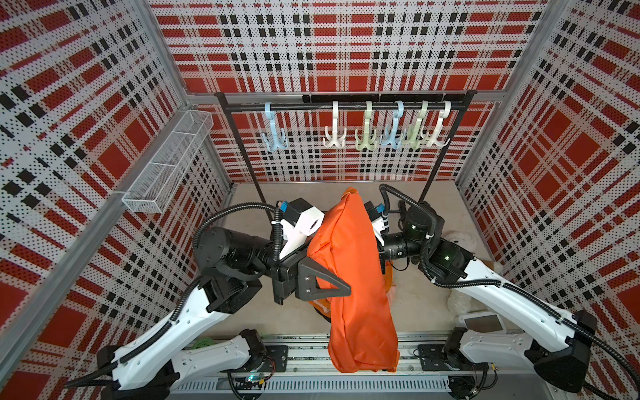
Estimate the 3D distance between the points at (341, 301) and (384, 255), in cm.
19.9
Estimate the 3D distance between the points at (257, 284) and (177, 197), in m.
0.649
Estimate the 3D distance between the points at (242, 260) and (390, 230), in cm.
31.1
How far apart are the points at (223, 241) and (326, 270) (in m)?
0.148
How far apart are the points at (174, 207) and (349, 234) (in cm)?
77.8
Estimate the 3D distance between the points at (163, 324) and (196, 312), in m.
0.064
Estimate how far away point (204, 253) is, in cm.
34.6
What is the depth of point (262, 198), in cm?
88.6
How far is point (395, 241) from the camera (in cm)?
52.5
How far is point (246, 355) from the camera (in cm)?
61.2
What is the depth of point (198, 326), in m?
0.396
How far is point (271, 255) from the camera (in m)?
0.383
